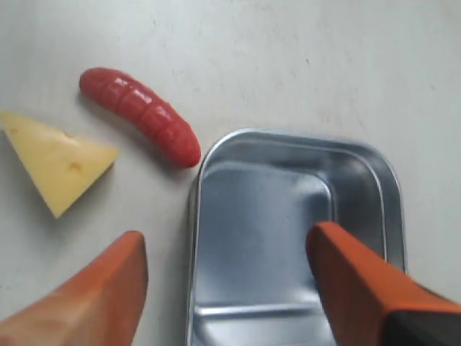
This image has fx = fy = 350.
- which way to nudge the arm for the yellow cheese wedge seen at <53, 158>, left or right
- Left.
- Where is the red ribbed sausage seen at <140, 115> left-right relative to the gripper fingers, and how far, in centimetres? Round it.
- 6cm left.
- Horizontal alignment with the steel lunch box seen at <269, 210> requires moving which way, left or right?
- Right.
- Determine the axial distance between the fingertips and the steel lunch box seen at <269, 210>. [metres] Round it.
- 0.15m.
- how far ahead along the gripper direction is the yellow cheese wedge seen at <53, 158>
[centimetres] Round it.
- 9cm.
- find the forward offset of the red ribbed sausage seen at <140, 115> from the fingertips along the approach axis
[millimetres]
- 128mm.
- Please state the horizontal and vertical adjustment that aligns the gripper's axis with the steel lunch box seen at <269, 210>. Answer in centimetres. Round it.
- 3cm right, 6cm down.
